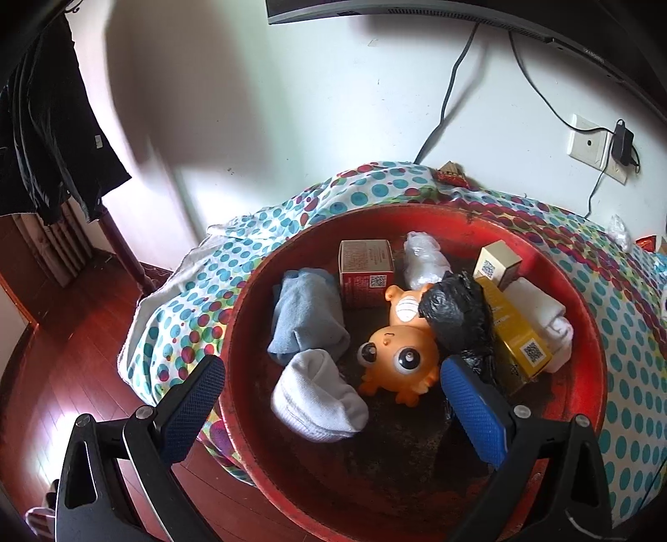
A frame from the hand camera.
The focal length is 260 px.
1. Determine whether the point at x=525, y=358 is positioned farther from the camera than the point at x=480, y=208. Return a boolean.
False
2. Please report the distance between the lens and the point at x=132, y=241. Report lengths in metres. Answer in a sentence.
The camera is 1.067 metres from the point at x=132, y=241.
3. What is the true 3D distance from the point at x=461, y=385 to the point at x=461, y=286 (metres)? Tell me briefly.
~0.065 metres
